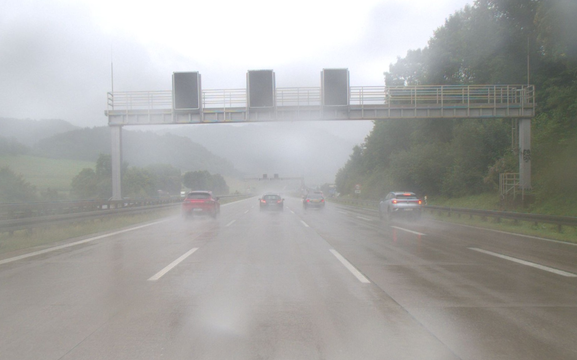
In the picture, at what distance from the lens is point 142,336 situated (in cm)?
639

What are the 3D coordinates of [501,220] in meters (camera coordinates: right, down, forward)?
(10.11, 1.83, 28.43)

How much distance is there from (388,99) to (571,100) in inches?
441

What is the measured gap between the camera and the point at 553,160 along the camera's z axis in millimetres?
35361

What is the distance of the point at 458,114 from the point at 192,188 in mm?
15606

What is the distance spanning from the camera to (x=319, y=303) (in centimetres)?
846

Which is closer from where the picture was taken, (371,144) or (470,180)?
(371,144)

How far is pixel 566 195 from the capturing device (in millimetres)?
30940

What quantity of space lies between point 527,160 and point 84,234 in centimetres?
2471

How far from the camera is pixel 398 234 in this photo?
108ft

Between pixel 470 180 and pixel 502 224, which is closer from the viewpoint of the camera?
pixel 502 224

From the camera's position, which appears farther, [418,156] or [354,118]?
[418,156]

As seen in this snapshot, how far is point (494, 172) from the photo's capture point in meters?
39.4

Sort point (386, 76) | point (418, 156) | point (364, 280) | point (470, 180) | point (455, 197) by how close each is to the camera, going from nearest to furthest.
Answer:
point (364, 280)
point (386, 76)
point (470, 180)
point (455, 197)
point (418, 156)

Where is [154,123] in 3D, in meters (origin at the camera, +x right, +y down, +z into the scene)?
(-7.45, -3.01, 33.32)

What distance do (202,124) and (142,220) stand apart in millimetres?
6098

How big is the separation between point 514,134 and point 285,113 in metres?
17.5

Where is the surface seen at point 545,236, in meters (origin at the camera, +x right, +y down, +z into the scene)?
(9.42, 1.96, 21.93)

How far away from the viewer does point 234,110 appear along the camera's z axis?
33.7 meters

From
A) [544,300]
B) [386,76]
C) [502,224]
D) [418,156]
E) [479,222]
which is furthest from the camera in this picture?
[418,156]

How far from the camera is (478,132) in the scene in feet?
148

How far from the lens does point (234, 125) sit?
110 ft

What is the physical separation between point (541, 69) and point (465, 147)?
9.96 meters
